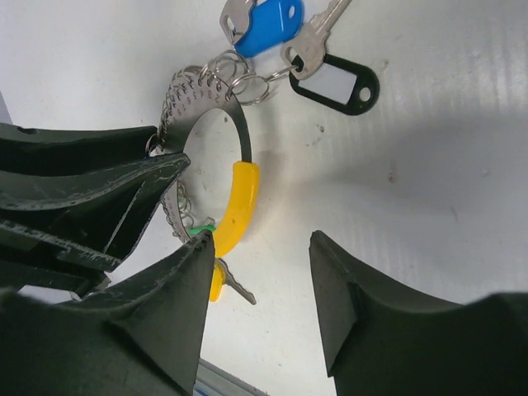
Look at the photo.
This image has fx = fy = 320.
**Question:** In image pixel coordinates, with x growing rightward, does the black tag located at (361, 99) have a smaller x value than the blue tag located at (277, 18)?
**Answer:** no

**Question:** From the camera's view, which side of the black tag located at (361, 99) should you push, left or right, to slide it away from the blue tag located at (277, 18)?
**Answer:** left

